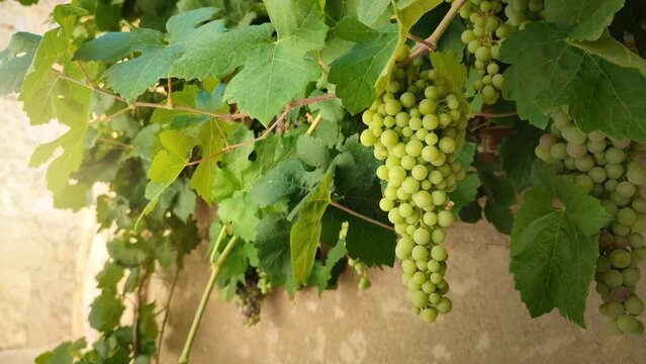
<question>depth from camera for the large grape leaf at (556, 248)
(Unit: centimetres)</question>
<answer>63.7 cm.</answer>
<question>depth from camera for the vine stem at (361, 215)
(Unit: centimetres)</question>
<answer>79.2 cm.</answer>
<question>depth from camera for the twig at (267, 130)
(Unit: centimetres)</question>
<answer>75.5 cm.</answer>
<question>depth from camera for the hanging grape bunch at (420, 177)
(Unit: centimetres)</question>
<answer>59.8 cm.</answer>
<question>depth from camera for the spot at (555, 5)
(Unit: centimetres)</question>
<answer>59.1 cm.</answer>
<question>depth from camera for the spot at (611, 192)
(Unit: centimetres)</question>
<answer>61.9 cm.</answer>
